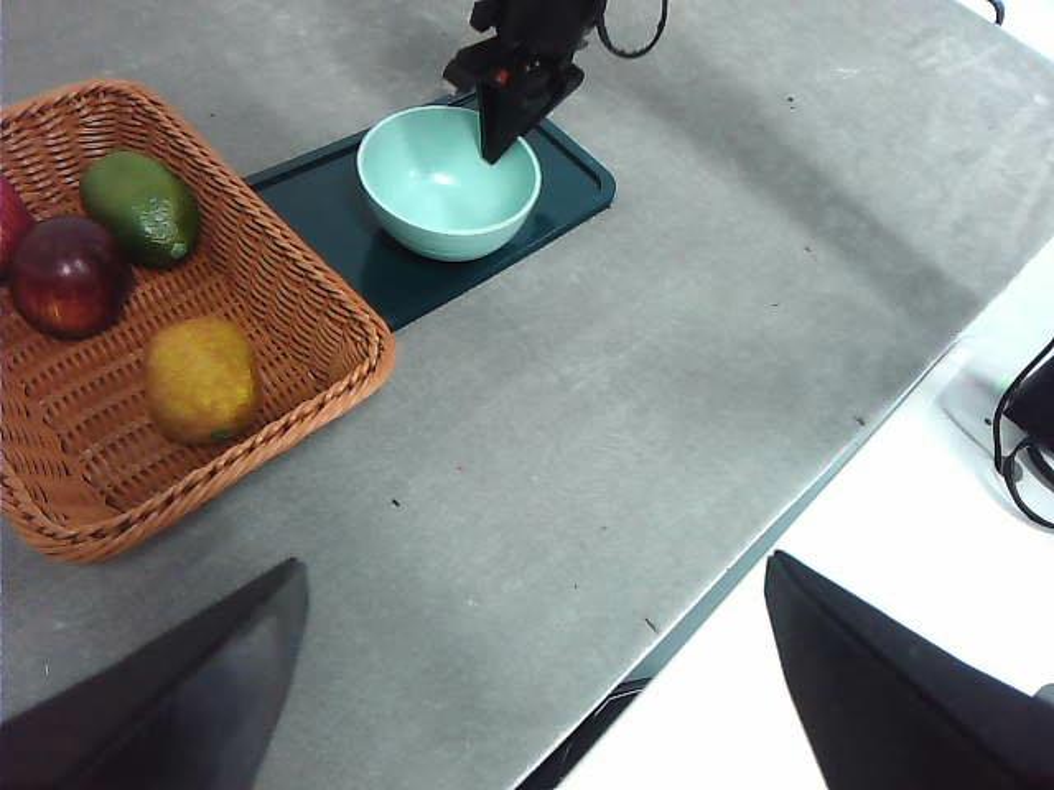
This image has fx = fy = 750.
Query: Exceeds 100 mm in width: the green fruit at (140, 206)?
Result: no
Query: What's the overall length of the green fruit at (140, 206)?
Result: Roughly 73 mm at its longest.
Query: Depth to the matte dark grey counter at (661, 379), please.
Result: About 508 mm from the camera.
